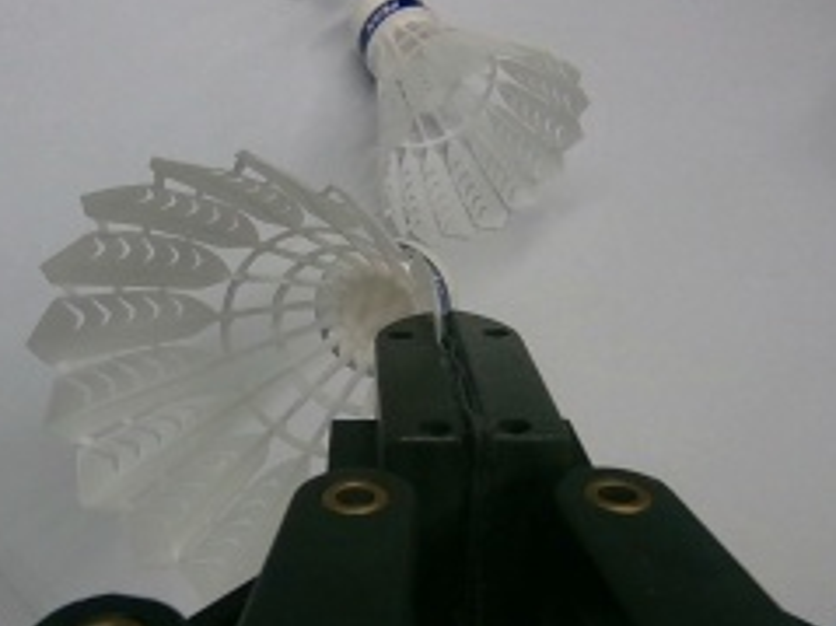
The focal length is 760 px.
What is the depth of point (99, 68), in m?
0.231
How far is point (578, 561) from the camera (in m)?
0.073
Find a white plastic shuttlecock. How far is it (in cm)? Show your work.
Position in the image: (484, 103)
Opposite edges: (380, 120), (577, 87)
Apparent size = √((577 - 380)² + (120 - 87)²) = 200 px
True size ≈ 5.9 cm
Distance = focal length × true size / apparent size = 760 × 5.9 / 200 = 22.4 cm
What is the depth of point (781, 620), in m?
0.061
